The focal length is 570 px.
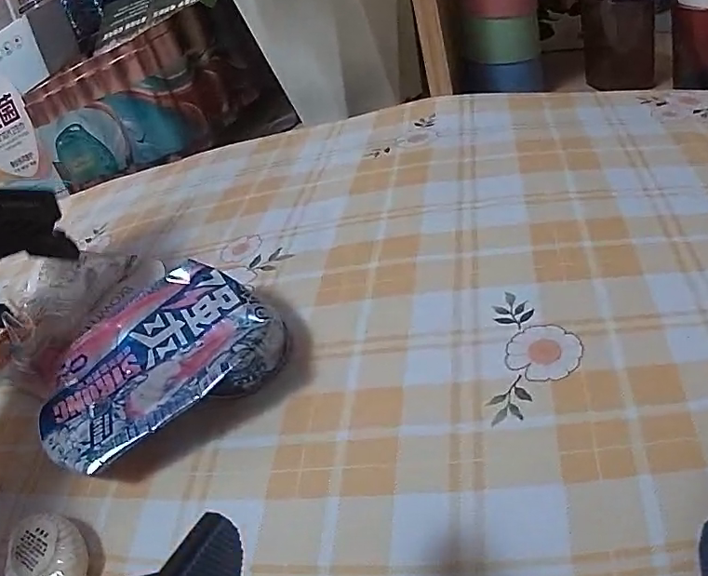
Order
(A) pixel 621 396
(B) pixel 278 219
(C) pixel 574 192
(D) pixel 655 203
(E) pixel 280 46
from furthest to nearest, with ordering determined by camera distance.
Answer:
(E) pixel 280 46 → (B) pixel 278 219 → (C) pixel 574 192 → (D) pixel 655 203 → (A) pixel 621 396

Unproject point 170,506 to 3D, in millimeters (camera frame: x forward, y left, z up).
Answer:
(207, 75, -82)

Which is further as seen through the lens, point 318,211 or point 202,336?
point 318,211

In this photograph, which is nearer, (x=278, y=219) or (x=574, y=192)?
(x=574, y=192)

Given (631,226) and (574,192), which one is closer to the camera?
(631,226)

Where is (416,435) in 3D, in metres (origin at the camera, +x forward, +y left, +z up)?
(0.201, -0.022, -0.053)

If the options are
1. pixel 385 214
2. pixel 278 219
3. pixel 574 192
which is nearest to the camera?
pixel 574 192

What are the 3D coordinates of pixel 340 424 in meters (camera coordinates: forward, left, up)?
(0.215, 0.006, -0.052)

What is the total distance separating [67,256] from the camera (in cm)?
35.3

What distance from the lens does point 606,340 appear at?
0.211m

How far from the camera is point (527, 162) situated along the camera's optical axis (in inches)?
13.31

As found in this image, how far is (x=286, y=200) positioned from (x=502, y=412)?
22.9 cm

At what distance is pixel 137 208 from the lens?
0.453 meters

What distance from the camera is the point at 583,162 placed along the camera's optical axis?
0.324 metres

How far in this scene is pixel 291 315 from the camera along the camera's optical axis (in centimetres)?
27.6

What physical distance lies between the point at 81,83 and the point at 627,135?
0.492 meters

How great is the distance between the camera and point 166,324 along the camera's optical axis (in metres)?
0.259

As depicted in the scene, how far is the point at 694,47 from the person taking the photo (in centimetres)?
40.7

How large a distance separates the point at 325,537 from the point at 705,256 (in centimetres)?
20.8

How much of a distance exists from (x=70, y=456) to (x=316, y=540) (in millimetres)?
116

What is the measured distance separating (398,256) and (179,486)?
0.502 feet

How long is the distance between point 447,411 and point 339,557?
0.067m

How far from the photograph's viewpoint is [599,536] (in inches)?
5.88
